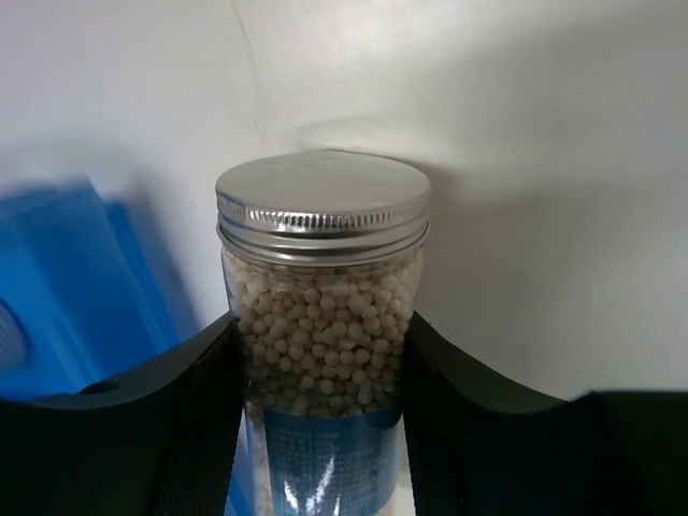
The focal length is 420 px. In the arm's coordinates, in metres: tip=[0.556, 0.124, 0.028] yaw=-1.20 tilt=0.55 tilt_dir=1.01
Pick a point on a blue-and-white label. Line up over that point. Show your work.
Blue-and-white label: pixel (333, 467)
Spot straight below the gripper: (340, 293)
Offset right in the image: about 0.021 m
Offset up in the image: about -0.014 m
Image right, in the arm's axes = (cos(yaw), sin(yaw)) = (cos(-1.20), sin(-1.20)) = (0.362, -0.932)
Image up, in the arm's axes = (-sin(yaw), cos(yaw)) = (0.932, 0.362)
Move = offset right * image right + offset up * image up = 0.021 * (0.362, -0.932) + (-0.014) * (0.932, 0.362) = (-0.005, -0.025) m
New position = tip + move = (0.556, 0.124) + (-0.005, -0.025) = (0.551, 0.099) m
Length of the move = sqrt((-0.005)^2 + (-0.025)^2) = 0.025 m
Lined up already (within 0.02 m)? 0.025 >= 0.02, so no
